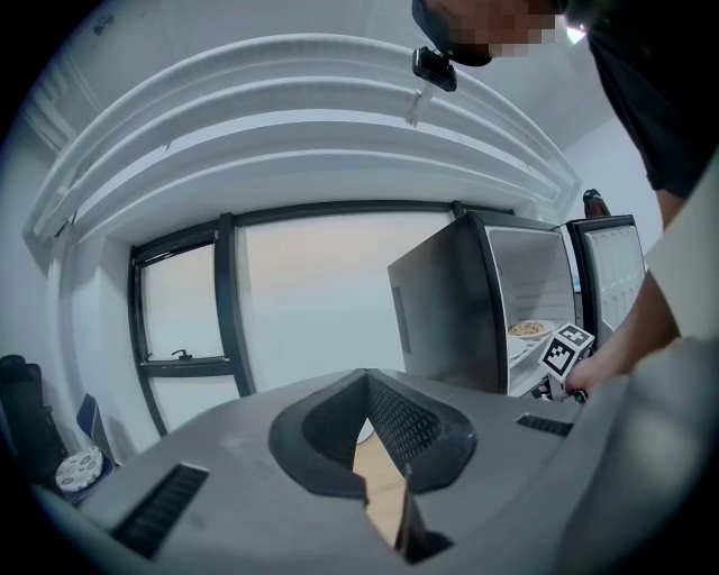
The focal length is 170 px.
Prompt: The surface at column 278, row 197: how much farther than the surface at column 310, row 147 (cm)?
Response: 11.2

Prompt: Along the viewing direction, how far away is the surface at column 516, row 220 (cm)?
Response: 22.2

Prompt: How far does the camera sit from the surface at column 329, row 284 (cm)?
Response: 97.4

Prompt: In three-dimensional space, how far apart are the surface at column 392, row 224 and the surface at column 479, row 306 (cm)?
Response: 101.9

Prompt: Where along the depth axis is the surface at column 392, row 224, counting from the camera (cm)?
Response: 111.9

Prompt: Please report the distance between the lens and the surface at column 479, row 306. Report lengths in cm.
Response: 21.0

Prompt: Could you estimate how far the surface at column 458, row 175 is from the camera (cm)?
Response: 94.7

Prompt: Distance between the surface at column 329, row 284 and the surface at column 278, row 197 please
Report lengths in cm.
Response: 59.3

